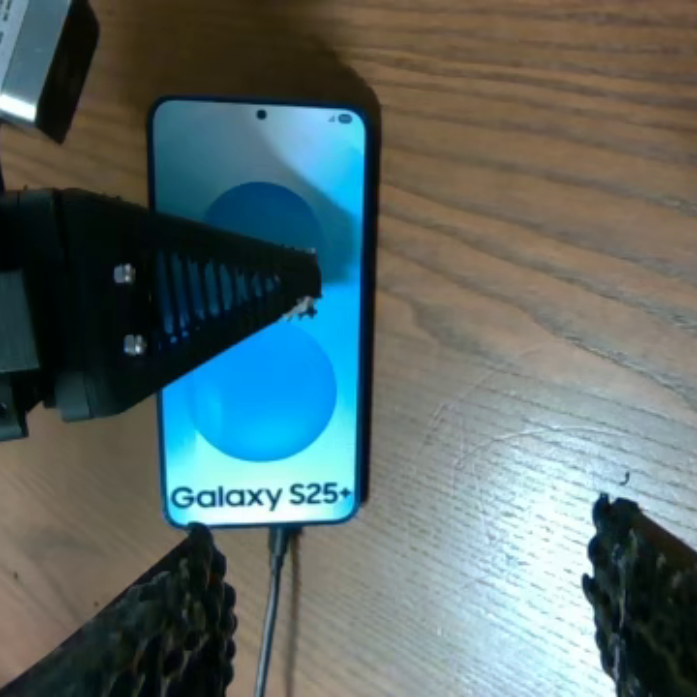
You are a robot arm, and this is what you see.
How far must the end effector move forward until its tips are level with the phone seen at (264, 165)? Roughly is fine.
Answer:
The phone seen at (264, 165) is 15 cm ahead.
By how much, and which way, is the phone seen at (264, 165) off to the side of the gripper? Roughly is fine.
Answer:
About 4 cm left.
